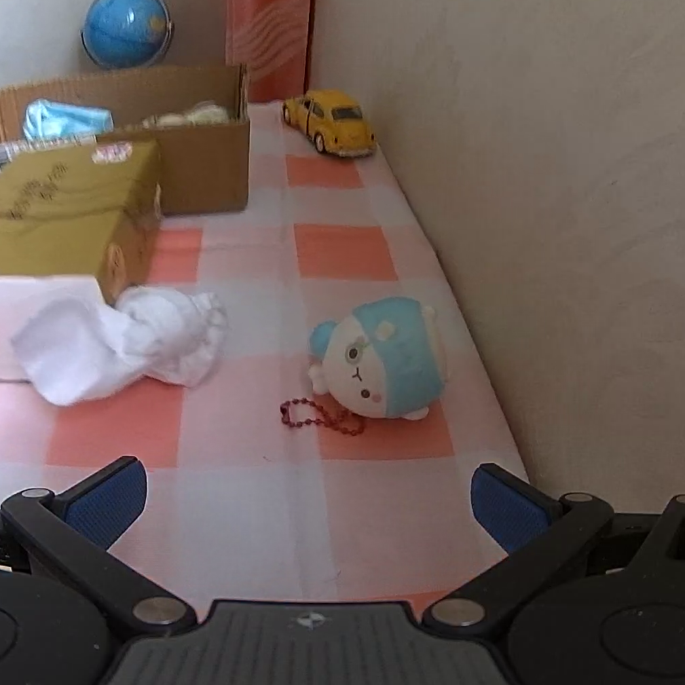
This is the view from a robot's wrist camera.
Q: I'd like to know the width of the blue-and-white plush keychain. Report lengths in cm.
A: 4.8 cm
Q: Tell me: the gold tissue pack or the open cardboard box, which is nearer the camera?
A: the gold tissue pack
Q: Looking at this photo, is the blue face mask or the blue-and-white plush keychain farther from where the picture was taken?
A: the blue face mask
Q: Which is at less depth: the white sock or the yellow toy car?
A: the white sock
